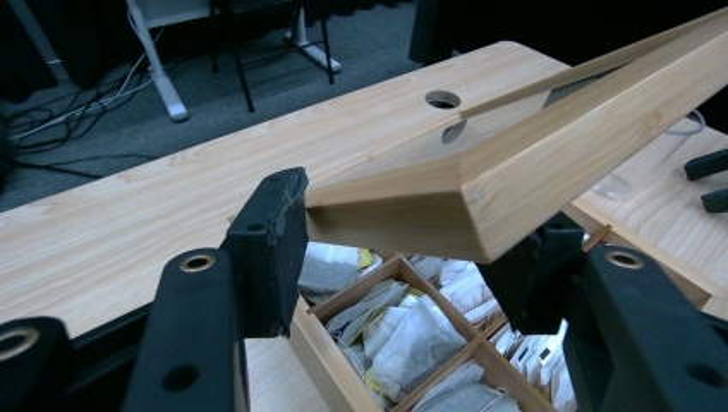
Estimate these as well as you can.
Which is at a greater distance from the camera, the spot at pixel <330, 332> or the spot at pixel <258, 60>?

The spot at pixel <258, 60>

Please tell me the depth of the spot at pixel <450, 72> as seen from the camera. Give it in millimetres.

575 millimetres

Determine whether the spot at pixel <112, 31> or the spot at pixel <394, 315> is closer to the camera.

The spot at pixel <394, 315>

